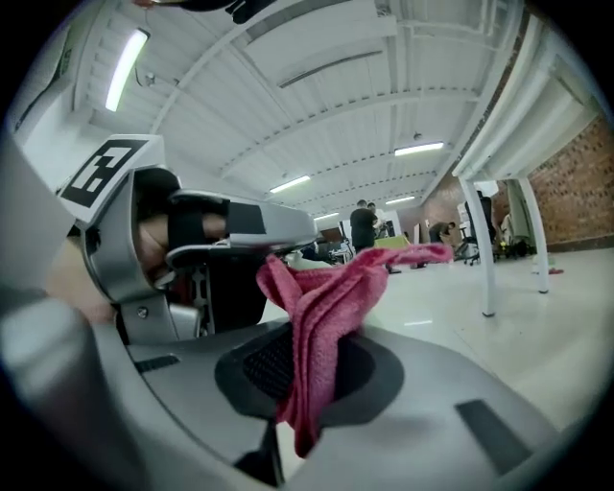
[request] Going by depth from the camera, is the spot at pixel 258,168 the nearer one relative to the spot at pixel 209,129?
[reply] No.
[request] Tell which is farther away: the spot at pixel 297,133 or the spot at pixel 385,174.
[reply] The spot at pixel 385,174 is the farther one.
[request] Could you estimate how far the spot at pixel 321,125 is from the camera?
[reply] Roughly 209 centimetres.
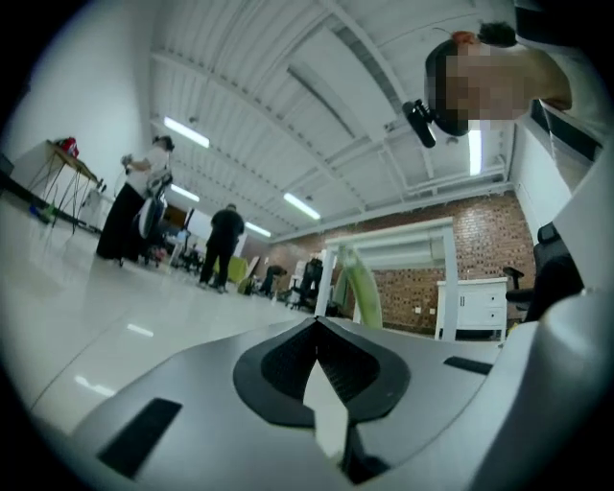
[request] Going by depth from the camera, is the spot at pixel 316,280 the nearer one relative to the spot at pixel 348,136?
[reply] No.
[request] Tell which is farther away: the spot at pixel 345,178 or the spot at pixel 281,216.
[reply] The spot at pixel 281,216 is the farther one.
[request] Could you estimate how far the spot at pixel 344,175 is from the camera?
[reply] Roughly 294 centimetres.
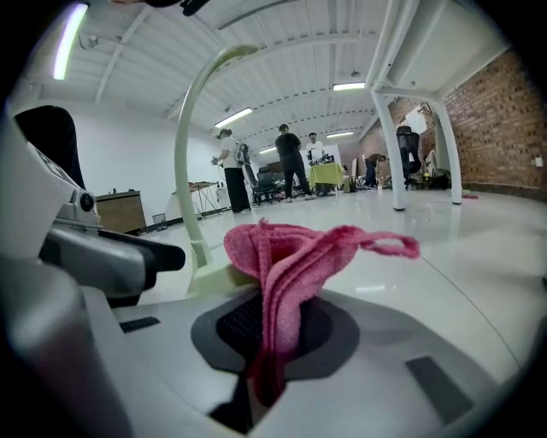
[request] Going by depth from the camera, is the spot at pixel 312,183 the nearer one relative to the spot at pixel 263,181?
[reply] Yes.
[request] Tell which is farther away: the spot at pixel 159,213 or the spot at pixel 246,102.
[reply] The spot at pixel 246,102 is the farther one.
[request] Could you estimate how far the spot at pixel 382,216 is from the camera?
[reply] Roughly 54 centimetres.
